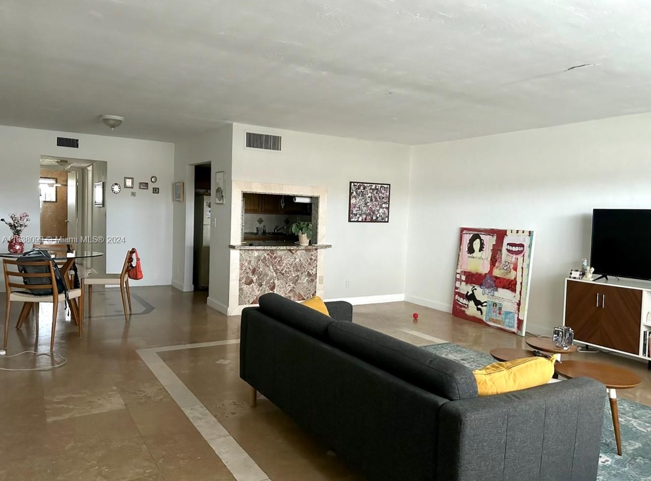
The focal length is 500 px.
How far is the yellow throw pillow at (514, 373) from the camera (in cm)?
220.7
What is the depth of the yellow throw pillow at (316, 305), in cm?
355.7
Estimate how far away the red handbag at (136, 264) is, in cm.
620.7
